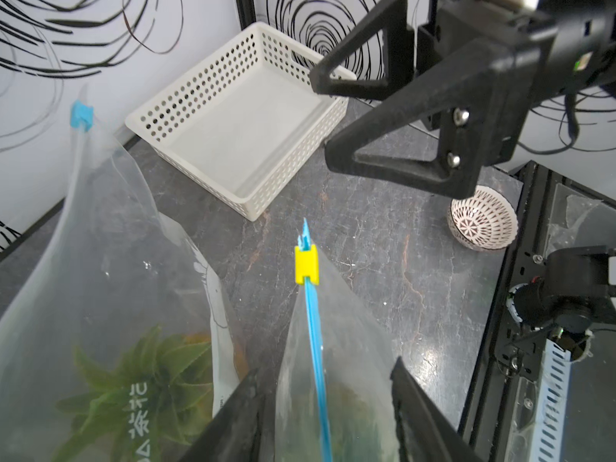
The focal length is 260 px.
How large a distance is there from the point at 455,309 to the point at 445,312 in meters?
0.018

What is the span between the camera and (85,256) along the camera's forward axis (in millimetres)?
154

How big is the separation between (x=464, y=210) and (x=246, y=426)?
0.494m

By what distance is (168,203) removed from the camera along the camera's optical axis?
47.7 cm

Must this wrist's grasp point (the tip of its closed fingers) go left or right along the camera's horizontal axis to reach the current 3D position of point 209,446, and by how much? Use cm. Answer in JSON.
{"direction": "left", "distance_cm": 3.1}

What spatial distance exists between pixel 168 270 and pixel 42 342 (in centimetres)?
8.5

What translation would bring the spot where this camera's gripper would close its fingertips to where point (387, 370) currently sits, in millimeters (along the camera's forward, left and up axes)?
(137, -66, -69)

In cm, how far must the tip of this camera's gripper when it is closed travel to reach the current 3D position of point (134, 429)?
13.0

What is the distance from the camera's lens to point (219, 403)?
21.2 cm

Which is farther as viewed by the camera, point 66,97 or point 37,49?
point 66,97

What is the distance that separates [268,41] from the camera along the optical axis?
56.3 centimetres

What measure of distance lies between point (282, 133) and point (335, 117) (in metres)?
0.112

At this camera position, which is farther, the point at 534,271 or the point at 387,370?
the point at 534,271

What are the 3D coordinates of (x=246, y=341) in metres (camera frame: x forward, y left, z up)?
(0.387, 0.088, -0.153)

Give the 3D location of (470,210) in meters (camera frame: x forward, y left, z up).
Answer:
(0.452, -0.299, 0.035)

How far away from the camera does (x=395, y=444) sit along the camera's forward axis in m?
0.172

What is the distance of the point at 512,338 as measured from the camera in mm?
379

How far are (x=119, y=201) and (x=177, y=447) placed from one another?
15.9cm

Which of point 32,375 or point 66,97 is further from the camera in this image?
point 66,97

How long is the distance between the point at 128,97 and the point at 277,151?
29.4 cm

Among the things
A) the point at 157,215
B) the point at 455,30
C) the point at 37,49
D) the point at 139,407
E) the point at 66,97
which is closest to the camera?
the point at 455,30

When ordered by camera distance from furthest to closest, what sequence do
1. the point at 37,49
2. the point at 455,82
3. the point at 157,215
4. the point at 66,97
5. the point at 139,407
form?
1. the point at 66,97
2. the point at 37,49
3. the point at 157,215
4. the point at 139,407
5. the point at 455,82

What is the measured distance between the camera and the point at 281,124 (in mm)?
549

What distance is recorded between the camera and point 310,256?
0.108m

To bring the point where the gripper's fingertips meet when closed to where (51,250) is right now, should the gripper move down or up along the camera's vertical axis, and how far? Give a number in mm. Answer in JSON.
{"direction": "up", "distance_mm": 42}

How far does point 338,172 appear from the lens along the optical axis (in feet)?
0.457

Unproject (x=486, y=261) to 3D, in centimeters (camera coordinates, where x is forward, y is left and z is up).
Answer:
(43.9, -32.1, -5.1)
